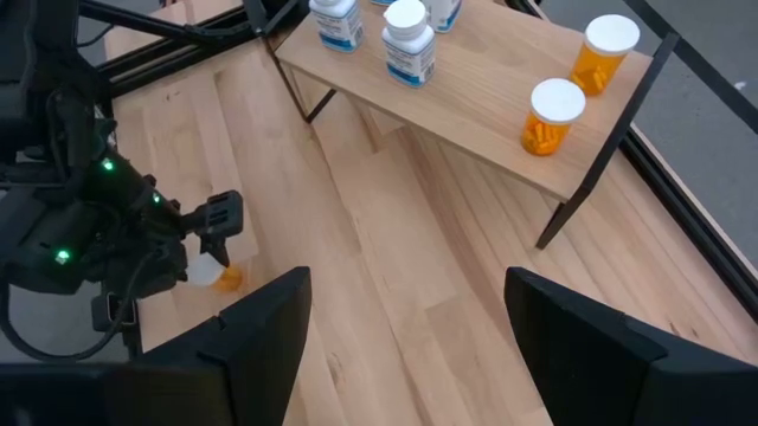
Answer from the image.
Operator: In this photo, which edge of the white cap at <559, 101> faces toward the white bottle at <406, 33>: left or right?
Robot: left
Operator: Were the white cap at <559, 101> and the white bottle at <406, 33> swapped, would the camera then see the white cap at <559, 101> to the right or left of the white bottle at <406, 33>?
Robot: left
